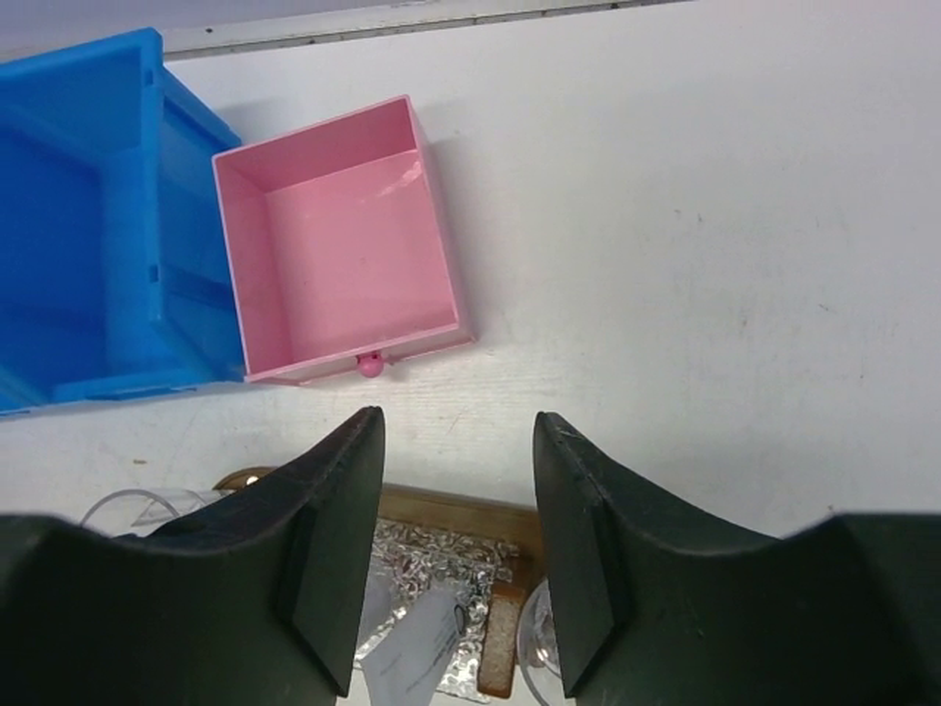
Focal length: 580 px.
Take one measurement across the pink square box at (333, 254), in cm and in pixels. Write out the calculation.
Real span ≈ 17.4 cm
Edges: (303, 130), (362, 370)
Span in pixels = √((362 - 303)² + (370 - 130)²) = 247 px
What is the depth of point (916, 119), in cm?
40.1
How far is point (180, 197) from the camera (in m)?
0.39
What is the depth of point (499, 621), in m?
0.31
